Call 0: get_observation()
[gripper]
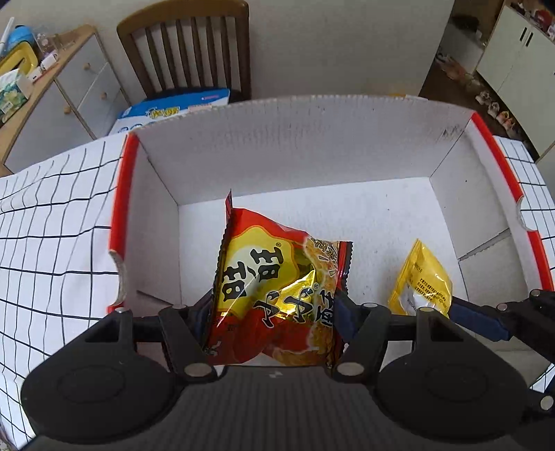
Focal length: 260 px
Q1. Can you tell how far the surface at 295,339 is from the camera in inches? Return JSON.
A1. {"result_in": 4.8}

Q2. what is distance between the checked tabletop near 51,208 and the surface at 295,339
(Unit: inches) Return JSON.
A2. {"result_in": 13.3}

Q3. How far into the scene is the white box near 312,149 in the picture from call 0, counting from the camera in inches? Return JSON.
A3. {"result_in": 7.7}

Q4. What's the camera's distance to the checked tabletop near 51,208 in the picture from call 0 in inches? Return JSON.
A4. {"result_in": 9.7}

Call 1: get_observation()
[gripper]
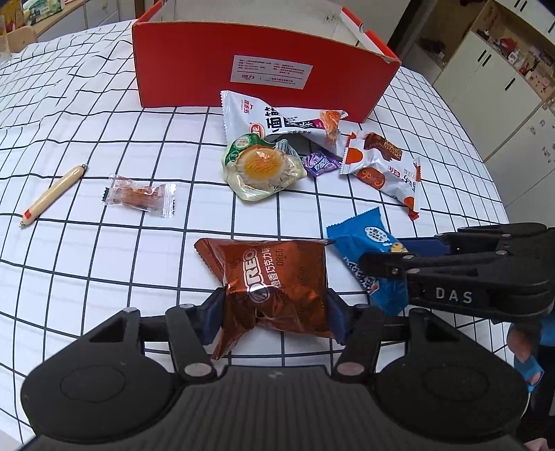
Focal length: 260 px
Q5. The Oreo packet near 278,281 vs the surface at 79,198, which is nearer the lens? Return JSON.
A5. {"result": "Oreo packet near 278,281"}

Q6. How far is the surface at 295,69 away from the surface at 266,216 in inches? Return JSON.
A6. {"result_in": 6.1}

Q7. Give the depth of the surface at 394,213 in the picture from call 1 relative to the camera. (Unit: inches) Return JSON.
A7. {"result_in": 10.0}

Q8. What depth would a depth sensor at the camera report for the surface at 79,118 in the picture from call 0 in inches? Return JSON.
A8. {"result_in": 21.1}

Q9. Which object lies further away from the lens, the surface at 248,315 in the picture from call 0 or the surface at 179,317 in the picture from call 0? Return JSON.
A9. {"result": "surface at 248,315 in the picture from call 0"}

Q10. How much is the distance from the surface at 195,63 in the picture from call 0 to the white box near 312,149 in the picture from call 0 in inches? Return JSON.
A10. {"result_in": 31.7}

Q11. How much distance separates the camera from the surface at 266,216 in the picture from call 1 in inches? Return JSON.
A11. {"result_in": 8.6}

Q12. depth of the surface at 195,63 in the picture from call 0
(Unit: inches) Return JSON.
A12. {"result_in": 28.9}

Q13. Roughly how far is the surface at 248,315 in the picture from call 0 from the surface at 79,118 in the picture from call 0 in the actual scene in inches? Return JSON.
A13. {"result_in": 30.6}

